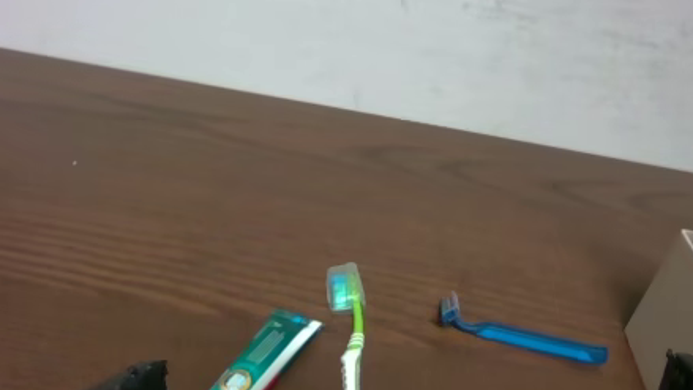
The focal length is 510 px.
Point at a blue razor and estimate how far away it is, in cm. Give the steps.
Location: (561, 346)
Edges: (441, 306), (605, 360)
Apparent size = sqrt((605 - 441)^2 + (360 - 306)^2) = 173 px
Real size ≈ 11.2 cm
Depth = focal length * real size / apparent size = 510 * 11.2 / 173 = 33.0 cm
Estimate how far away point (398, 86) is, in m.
0.596
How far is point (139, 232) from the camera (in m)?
0.367
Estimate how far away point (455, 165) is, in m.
0.542
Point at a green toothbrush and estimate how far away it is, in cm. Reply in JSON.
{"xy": [346, 297], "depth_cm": 33.4}
